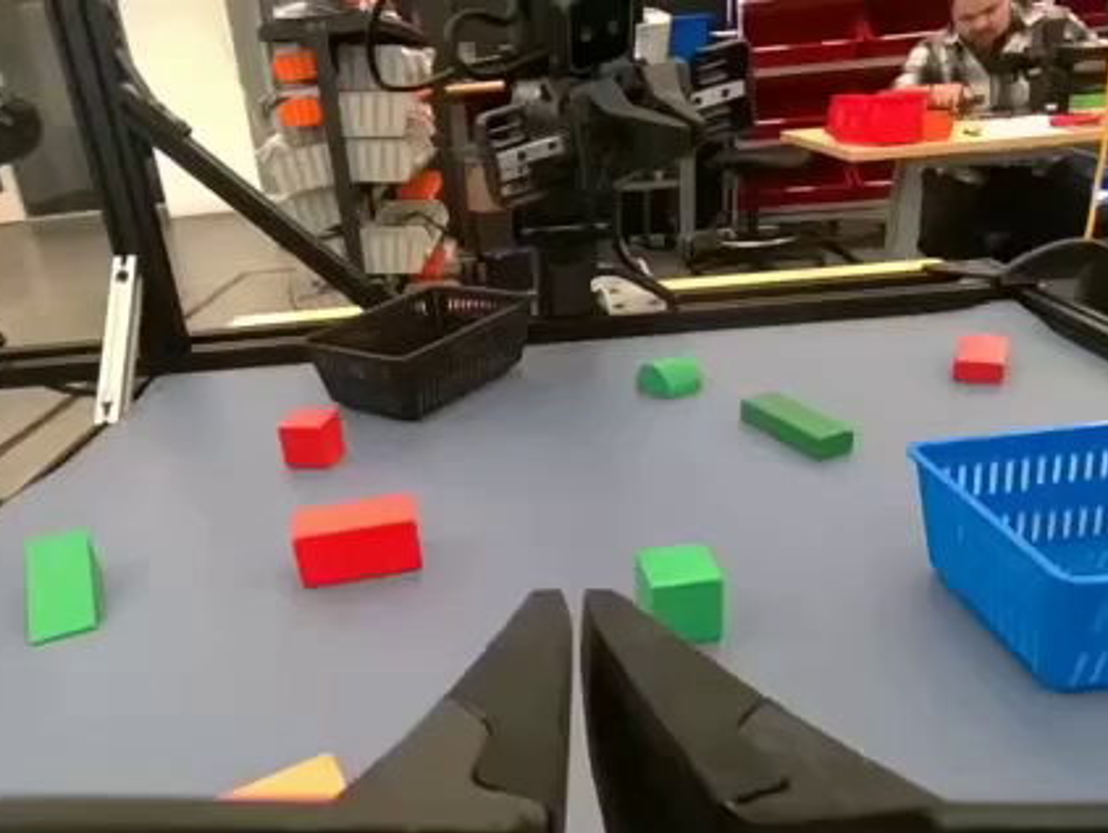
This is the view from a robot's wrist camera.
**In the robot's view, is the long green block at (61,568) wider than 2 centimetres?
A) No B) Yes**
B

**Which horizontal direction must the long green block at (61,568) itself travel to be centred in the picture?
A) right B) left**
A

